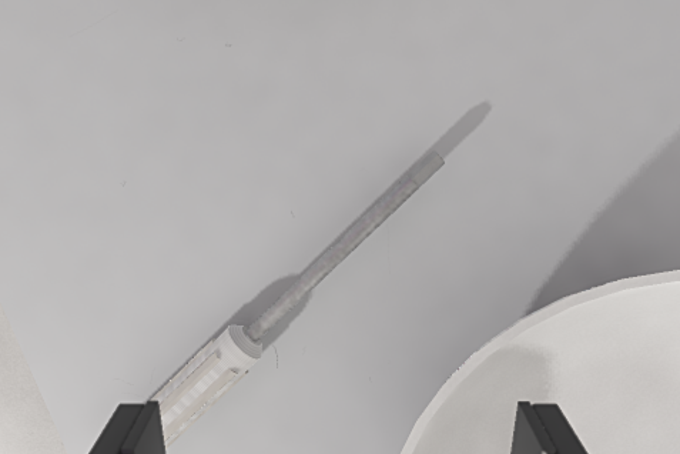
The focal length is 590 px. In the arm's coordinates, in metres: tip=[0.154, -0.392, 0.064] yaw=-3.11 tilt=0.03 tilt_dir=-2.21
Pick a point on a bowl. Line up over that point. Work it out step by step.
Bowl: at (639, 409)
Spot straight below the gripper: (333, 293)
Error right in the image ≈ 0.104 m
Error up in the image ≈ -0.040 m
Image right, in the arm's axes = (cos(yaw), sin(yaw)) = (cos(-3.11), sin(-3.11)) = (-1.000, -0.032)
Image up, in the arm's axes = (-sin(yaw), cos(yaw)) = (0.032, -1.000)
Move = error right × image right + error up × image up = 0.104 × (-1.000, -0.032) + (-0.040) × (0.032, -1.000) = (-0.105, 0.037) m
Target = tip + move = (0.154, -0.392) + (-0.105, 0.037) = (0.049, -0.355) m
Length of the move = √((-0.105)² + 0.037²) = 0.111 m
Lined up to begin with (within 0.02 m)? 0.111 ≥ 0.02, so no
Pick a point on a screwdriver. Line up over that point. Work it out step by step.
Screwdriver: at (244, 341)
Spot straight below the gripper: (333, 293)
Error right in the image ≈ -0.027 m
Error up in the image ≈ -0.010 m
Image right, in the arm's axes = (cos(yaw), sin(yaw)) = (cos(-3.11), sin(-3.11)) = (-1.000, -0.032)
Image up, in the arm's axes = (-sin(yaw), cos(yaw)) = (0.032, -1.000)
Move = error right × image right + error up × image up = -0.027 × (-1.000, -0.032) + (-0.010) × (0.032, -1.000) = (0.027, 0.011) m
Target = tip + move = (0.154, -0.392) + (0.027, 0.011) = (0.181, -0.381) m
Length of the move = √(0.027² + 0.011²) = 0.029 m
Lined up to begin with (within 0.02 m)? 0.029 ≥ 0.02, so no
